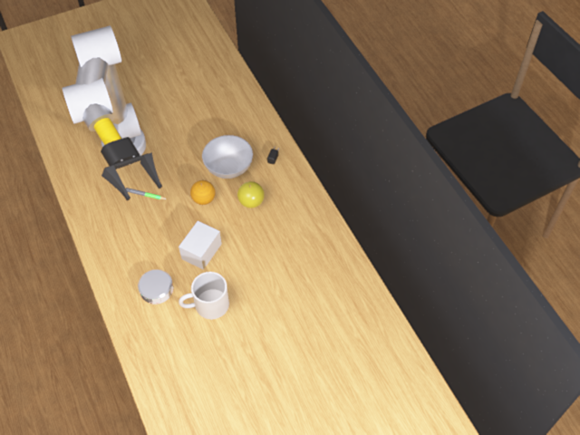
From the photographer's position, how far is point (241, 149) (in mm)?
2159

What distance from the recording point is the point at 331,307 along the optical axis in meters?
1.907

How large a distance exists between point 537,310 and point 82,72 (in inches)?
47.35

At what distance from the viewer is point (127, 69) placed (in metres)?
2.369

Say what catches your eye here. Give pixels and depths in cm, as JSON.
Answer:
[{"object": "mug", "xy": [208, 292], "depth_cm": 192.7}, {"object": "bowl", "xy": [227, 156], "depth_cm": 216.9}]

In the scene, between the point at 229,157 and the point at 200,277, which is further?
the point at 229,157

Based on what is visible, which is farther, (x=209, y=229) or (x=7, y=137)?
(x=7, y=137)

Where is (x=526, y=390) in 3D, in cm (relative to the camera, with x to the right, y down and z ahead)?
(55.1, 40.1, 177.9)

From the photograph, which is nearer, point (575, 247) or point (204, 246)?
point (204, 246)

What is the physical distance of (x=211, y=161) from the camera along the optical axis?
7.043 ft

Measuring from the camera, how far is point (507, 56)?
3.647 m

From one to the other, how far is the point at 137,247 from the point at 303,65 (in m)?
0.800

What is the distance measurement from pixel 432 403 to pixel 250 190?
2.336ft

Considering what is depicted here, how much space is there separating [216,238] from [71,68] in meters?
0.823

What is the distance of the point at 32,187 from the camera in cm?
322.5

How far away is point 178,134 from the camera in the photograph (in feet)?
7.289

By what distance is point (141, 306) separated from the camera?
1910mm

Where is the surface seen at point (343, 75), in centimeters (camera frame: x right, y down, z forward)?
(14.8, -39.0, 210.2)
